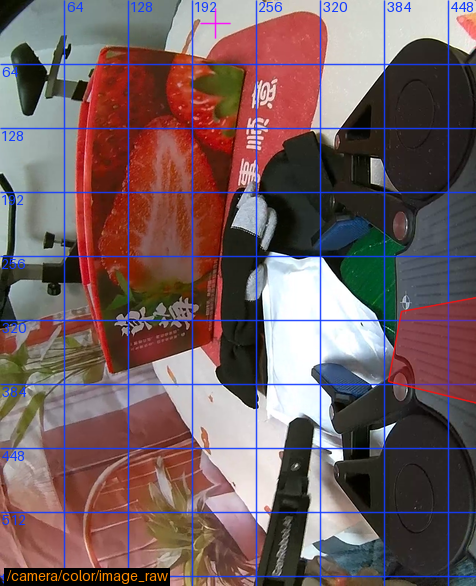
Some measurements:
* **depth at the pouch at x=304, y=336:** 6.0 inches
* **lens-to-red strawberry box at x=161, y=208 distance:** 8.2 inches
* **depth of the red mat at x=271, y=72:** 6.3 inches
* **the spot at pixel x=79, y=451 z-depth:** 15.9 inches
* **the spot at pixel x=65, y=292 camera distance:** 40.4 inches
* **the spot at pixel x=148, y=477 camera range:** 16.2 inches
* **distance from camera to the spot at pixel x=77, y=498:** 12.7 inches
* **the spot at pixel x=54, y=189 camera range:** 30.7 inches
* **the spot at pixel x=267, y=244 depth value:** 6.9 inches
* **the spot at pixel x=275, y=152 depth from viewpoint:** 7.4 inches
